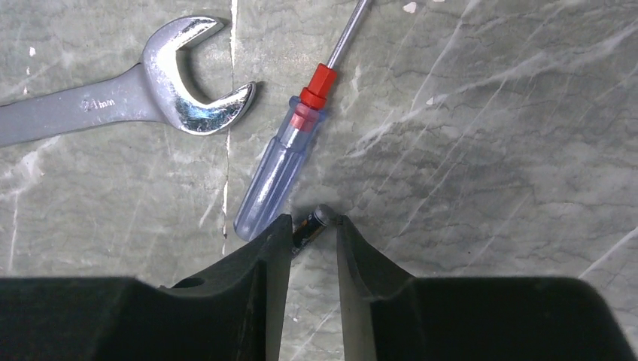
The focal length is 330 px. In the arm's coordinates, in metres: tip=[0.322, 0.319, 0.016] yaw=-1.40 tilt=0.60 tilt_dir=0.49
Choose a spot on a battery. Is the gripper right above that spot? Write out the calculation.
Battery: at (320, 219)
Where the gripper would land: (312, 219)
Error right in the picture ≈ 0.004 m
Error up in the picture ≈ -0.001 m
Picture right, in the arm's axes = (cos(yaw), sin(yaw)) = (cos(-1.40), sin(-1.40)) = (0.170, -0.985)
Picture up, in the arm's axes = (-sin(yaw), cos(yaw)) = (0.985, 0.170)
Move = error right × picture right + error up × picture up = 0.004 × (0.170, -0.985) + (-0.001) × (0.985, 0.170) = (0.000, -0.004) m
Target = tip + move = (0.322, 0.319) + (0.000, -0.004) = (0.322, 0.315) m
Distance to move = √(0.000² + (-0.004)²) = 0.004 m
Lined up (within 0.02 m)? 0.004 < 0.02, so yes
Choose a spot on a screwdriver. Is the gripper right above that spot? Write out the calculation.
Screwdriver: at (287, 150)
Where the gripper would land: (312, 219)
Error right in the picture ≈ -0.008 m
Error up in the picture ≈ 0.033 m
Picture right, in the arm's axes = (cos(yaw), sin(yaw)) = (cos(-1.40), sin(-1.40)) = (0.170, -0.985)
Picture up, in the arm's axes = (-sin(yaw), cos(yaw)) = (0.985, 0.170)
Move = error right × picture right + error up × picture up = -0.008 × (0.170, -0.985) + 0.033 × (0.985, 0.170) = (0.031, 0.013) m
Target = tip + move = (0.322, 0.319) + (0.031, 0.013) = (0.353, 0.332) m
Distance to move = √(0.031² + 0.013²) = 0.034 m
Lined up (within 0.02 m)? 0.034 ≥ 0.02, so no
